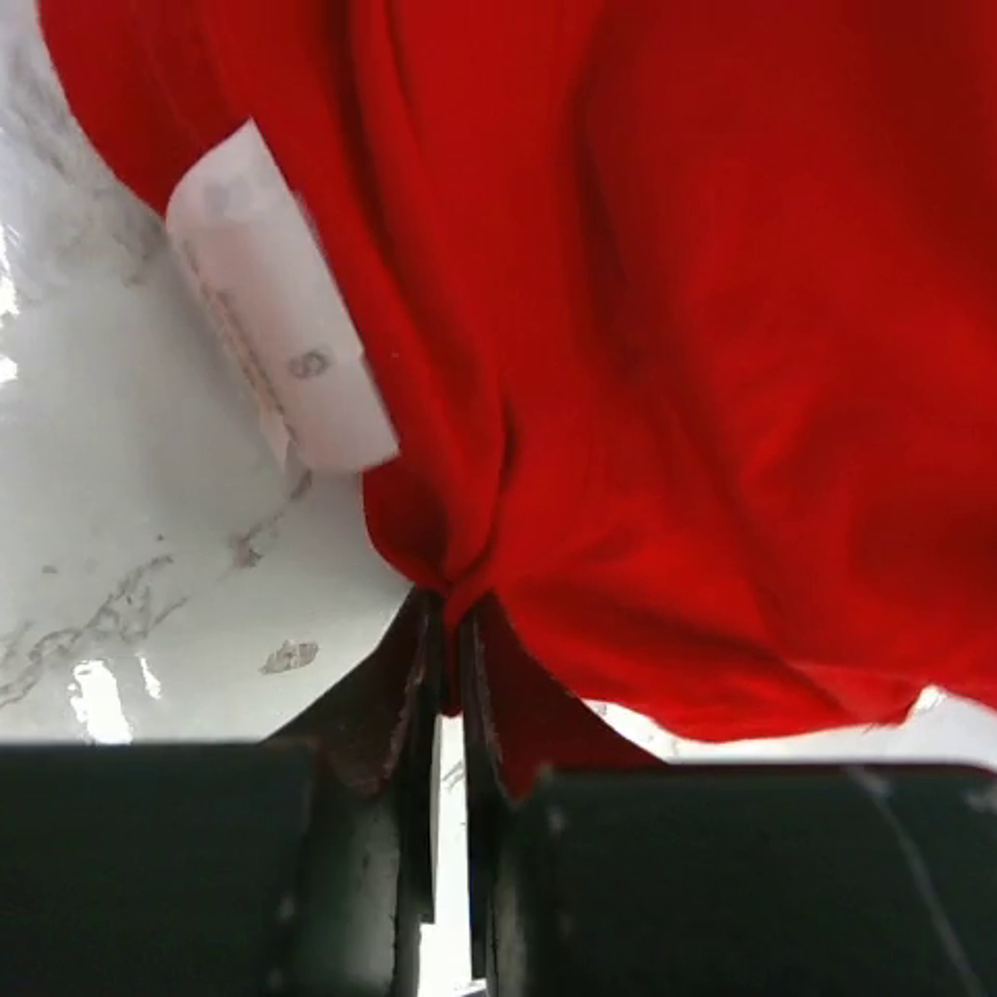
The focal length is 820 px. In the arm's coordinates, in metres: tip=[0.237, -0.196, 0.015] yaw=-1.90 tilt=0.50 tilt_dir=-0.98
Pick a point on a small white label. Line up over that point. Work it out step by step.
Small white label: at (248, 250)
Going straight down, the gripper lands at: (439, 583)
Gap right in the picture ≈ -0.029 m
Gap up in the picture ≈ 0.066 m
Picture right, in the arm's axes = (cos(yaw), sin(yaw)) = (cos(-1.90), sin(-1.90)) = (-0.323, -0.946)
Picture up, in the arm's axes = (-sin(yaw), cos(yaw)) = (0.946, -0.323)
Move = gap right × picture right + gap up × picture up = -0.029 × (-0.323, -0.946) + 0.066 × (0.946, -0.323) = (0.072, 0.006) m
Goal = tip + move = (0.237, -0.196) + (0.072, 0.006) = (0.309, -0.190) m
Length of the move = √(0.072² + 0.006²) = 0.072 m
Lined up before the move (within 0.02 m)? 0.072 ≥ 0.02, so no
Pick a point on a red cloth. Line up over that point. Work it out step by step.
Red cloth: at (728, 291)
Going straight down, the gripper lands at: (439, 583)
Gap right in the picture ≈ 0.038 m
Gap up in the picture ≈ 0.058 m
Picture right, in the arm's axes = (cos(yaw), sin(yaw)) = (cos(-1.90), sin(-1.90)) = (-0.323, -0.946)
Picture up, in the arm's axes = (-sin(yaw), cos(yaw)) = (0.946, -0.323)
Move = gap right × picture right + gap up × picture up = 0.038 × (-0.323, -0.946) + 0.058 × (0.946, -0.323) = (0.043, -0.055) m
Goal = tip + move = (0.237, -0.196) + (0.043, -0.055) = (0.280, -0.251) m
Length of the move = √(0.043² + (-0.055)²) = 0.070 m
Lined up before the move (within 0.02 m)? 0.070 ≥ 0.02, so no
